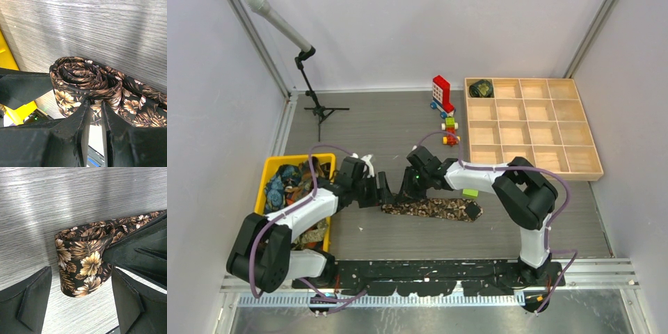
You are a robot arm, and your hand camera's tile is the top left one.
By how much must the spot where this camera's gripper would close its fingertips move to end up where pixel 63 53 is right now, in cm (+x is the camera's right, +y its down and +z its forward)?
(-3.6, -5.7, 3.7)

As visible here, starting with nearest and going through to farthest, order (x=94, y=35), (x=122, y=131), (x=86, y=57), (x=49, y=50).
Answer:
(x=122, y=131), (x=94, y=35), (x=86, y=57), (x=49, y=50)

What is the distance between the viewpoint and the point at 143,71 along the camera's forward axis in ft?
0.391

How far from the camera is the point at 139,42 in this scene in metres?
0.108

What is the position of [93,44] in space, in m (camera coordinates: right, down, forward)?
(0.009, -0.037, 0.143)

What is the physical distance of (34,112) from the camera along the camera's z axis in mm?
412

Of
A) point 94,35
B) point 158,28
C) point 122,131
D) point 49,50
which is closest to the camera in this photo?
point 122,131

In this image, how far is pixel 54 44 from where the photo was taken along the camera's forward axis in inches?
7.41

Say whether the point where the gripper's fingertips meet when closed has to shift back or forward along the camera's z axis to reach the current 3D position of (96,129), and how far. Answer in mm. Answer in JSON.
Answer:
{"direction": "forward", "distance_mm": 91}

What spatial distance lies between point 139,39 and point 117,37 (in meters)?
0.018

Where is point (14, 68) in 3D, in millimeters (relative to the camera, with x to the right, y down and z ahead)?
(-137, -29, 318)

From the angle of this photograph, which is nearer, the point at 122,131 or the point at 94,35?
the point at 122,131

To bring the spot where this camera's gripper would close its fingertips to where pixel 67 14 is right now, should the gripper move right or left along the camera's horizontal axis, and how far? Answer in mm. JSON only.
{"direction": "left", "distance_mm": 27}

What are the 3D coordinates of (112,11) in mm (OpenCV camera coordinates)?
(22, -54, 111)

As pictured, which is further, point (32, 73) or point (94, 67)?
point (32, 73)

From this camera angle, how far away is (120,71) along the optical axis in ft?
0.450

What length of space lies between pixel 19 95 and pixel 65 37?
3.46 inches

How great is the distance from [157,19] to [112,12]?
3.4 cm

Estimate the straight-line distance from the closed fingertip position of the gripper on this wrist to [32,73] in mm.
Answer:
79

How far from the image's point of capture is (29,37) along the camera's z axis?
0.222 meters

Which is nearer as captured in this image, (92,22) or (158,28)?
(158,28)

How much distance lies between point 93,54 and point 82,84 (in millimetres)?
34

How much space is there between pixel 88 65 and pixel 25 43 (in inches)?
5.39

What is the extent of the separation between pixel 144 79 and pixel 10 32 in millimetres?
227

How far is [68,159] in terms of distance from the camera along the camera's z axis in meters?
0.058

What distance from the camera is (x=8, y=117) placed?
367 mm

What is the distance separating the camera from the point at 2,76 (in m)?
0.162
